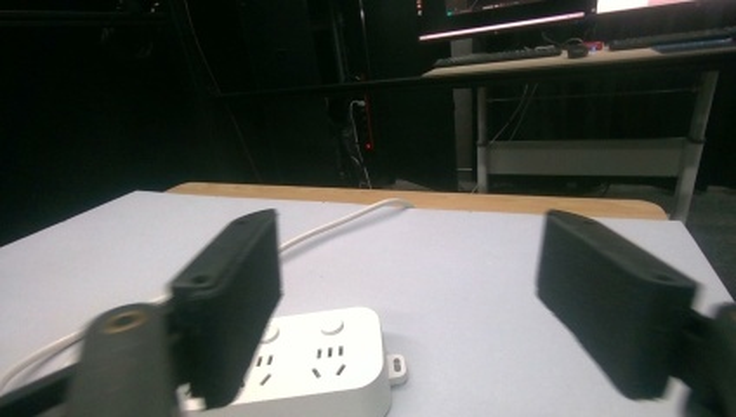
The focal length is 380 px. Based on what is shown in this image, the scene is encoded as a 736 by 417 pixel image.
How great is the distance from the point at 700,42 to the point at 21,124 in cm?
142.7

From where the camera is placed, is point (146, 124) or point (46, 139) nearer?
point (46, 139)

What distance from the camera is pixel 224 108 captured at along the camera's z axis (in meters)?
1.529

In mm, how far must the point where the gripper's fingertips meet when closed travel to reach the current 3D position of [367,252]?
282

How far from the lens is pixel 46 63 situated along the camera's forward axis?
823 millimetres

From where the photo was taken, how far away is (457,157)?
197.7cm

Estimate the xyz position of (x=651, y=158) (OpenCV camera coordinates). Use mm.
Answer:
(1094, -189, 1441)

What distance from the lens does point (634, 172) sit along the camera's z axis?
4.896ft

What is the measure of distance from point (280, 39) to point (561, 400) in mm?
1567

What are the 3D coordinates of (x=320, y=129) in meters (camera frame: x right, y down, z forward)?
(-0.209, -0.349, 1.676)

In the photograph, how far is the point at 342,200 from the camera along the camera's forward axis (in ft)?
1.792

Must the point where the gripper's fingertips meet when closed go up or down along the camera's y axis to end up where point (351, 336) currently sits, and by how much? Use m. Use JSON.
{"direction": "down", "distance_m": 0.073}

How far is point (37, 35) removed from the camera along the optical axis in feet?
2.656

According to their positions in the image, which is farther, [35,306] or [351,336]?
[35,306]

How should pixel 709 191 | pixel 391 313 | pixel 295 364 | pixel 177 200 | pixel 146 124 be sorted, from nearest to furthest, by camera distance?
pixel 295 364, pixel 391 313, pixel 177 200, pixel 146 124, pixel 709 191

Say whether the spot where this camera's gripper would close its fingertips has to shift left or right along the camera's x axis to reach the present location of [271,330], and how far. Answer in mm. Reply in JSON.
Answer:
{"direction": "left", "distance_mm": 71}

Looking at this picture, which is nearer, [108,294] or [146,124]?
[108,294]

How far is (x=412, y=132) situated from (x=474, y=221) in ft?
5.633

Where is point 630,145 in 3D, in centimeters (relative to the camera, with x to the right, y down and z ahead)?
(102.1, -24.4, 145.1)

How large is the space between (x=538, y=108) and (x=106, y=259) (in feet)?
6.135

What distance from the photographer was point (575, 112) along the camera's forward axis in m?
1.743

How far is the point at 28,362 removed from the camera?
28.8 cm

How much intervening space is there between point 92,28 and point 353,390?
1.133 metres

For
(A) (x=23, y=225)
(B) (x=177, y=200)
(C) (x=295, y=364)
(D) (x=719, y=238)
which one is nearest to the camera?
(C) (x=295, y=364)

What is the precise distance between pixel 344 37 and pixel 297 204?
5.218ft

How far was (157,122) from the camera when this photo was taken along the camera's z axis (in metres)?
1.123

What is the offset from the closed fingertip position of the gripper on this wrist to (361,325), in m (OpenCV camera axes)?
(-0.012, 0.069, 0.131)
